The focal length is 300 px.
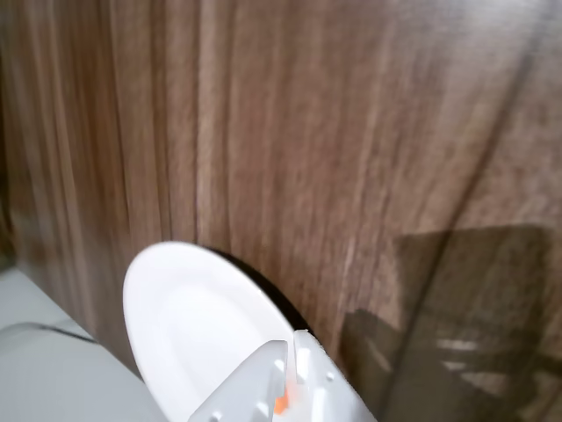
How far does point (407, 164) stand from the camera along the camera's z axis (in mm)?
108

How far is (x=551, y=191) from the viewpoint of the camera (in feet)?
0.28

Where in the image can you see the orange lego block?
(281, 404)

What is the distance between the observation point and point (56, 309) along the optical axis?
0.39 metres

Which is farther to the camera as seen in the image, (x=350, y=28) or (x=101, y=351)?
(x=101, y=351)

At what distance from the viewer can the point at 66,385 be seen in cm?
31.1

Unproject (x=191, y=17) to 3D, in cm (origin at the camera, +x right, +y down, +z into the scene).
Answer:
(-3.1, -10.4, 14.9)

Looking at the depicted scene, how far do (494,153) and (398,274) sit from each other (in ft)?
0.17

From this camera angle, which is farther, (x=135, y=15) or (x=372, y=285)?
(x=135, y=15)

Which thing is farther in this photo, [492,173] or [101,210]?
[101,210]

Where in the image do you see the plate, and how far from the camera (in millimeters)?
(184, 321), 215 millimeters

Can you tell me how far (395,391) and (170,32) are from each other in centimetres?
20.4

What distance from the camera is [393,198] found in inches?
4.45

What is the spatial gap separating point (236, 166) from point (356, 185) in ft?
0.20

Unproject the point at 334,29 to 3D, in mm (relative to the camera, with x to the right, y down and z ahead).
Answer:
(28, -74, 112)

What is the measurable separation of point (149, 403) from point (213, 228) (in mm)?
219

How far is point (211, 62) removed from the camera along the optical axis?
0.15 m

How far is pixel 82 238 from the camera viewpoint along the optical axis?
291 mm

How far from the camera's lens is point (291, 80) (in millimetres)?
127
